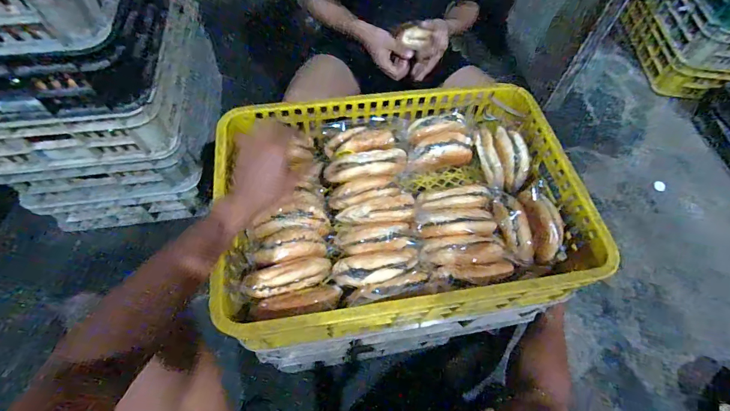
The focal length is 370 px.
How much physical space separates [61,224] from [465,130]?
1.047 metres

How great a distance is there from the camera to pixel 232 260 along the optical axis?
0.603 m

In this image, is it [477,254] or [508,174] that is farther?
[508,174]

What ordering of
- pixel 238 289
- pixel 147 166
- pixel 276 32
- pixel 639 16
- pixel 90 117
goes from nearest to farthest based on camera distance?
pixel 238 289 → pixel 90 117 → pixel 147 166 → pixel 276 32 → pixel 639 16

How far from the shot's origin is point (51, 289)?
1025 millimetres

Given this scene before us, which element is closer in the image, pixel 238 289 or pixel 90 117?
pixel 238 289

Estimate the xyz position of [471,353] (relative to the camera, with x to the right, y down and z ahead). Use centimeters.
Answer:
(23.9, 33.2, 82.3)

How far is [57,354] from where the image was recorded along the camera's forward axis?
1035 mm

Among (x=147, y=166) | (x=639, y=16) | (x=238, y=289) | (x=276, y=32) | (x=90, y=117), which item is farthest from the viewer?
(x=639, y=16)

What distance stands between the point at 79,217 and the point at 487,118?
3.422 feet

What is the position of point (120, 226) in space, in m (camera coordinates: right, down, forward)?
(-0.673, 0.057, 1.013)

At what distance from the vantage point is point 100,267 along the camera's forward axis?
1062 mm

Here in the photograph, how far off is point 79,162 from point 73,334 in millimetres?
584

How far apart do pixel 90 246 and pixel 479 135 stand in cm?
107.0

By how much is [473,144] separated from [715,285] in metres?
1.016

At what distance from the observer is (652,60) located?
4.686 ft

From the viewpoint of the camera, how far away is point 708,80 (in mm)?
1290

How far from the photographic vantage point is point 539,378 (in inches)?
28.93

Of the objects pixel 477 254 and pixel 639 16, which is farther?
pixel 639 16

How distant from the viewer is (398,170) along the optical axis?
737mm

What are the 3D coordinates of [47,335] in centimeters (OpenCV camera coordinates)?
(-88.8, 36.4, 102.6)

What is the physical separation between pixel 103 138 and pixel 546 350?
99.4cm

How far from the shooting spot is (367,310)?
1.677 feet
